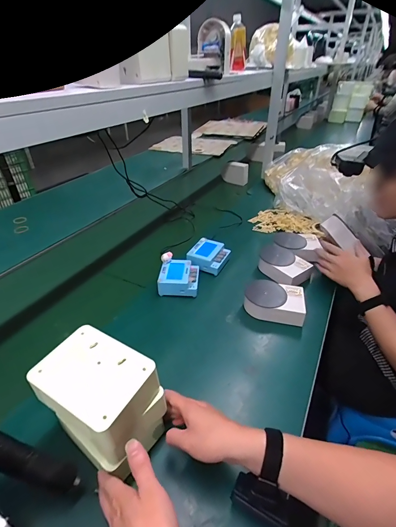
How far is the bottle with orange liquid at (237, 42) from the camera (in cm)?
119.7
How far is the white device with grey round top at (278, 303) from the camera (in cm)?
69.2
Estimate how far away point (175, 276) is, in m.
0.734
